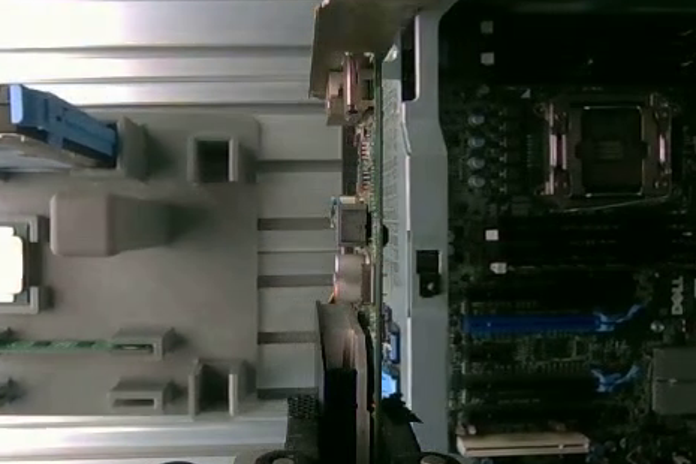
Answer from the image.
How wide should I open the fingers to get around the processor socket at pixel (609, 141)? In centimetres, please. roughly 8.5 cm
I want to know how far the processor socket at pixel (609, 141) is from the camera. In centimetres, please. roughly 39.6 cm
